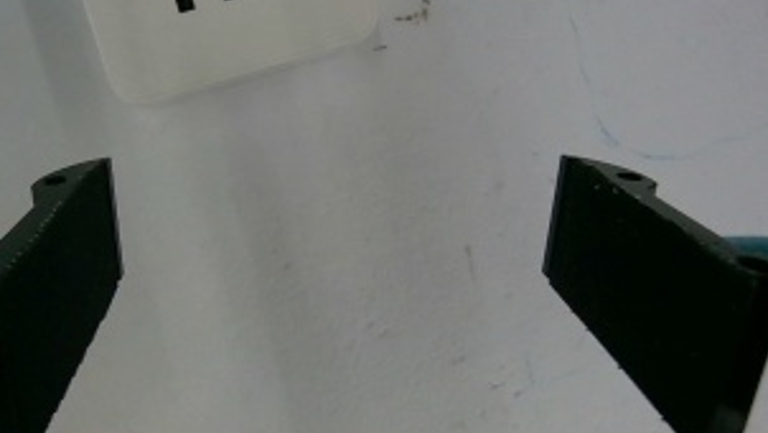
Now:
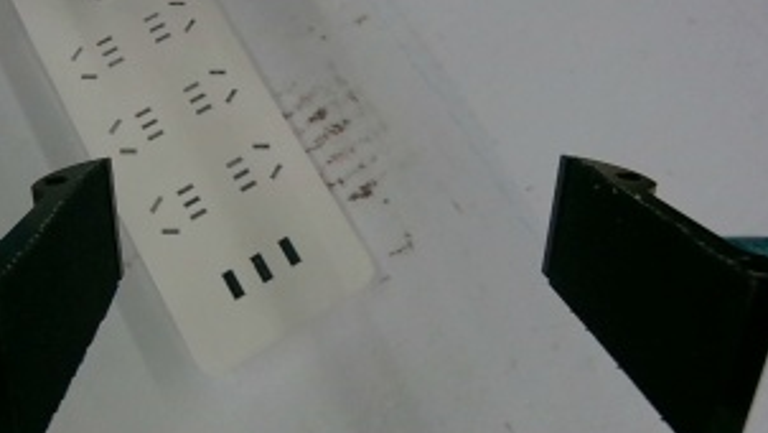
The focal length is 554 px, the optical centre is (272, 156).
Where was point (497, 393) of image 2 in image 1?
[466, 211]
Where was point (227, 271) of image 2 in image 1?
out of view
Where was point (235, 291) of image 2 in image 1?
[182, 1]
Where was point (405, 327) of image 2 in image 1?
[386, 112]
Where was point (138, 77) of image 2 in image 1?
out of view
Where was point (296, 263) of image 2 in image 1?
out of view
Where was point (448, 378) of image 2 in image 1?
[417, 182]
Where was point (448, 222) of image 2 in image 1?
out of view
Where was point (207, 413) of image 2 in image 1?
[116, 153]
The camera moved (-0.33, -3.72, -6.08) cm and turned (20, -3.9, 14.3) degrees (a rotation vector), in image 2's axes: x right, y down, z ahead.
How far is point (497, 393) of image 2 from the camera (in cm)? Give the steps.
Match in image 1: (466, 211)
Lens distortion: small
Corrected for the turn = (466, 211) rotated by (-20, 3.9, -14.3) degrees = (563, 361)
Disparity in x = 563 - 497 = 66 px
Pixels from centre = 563 - 272 = 291 px
Depth = (focal length * move right - pixels from centre * move ahead) / disparity = (554 * (-0.33) - 291 * (-6.08)) / 66 = (-182.82 - (-1769.28)) / 66 = 1586.46 / 66 = 24.0 cm
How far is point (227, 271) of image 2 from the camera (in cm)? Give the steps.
Match in image 1: out of view, so can't triangulate
Estimated depth ≈ 23.4 cm
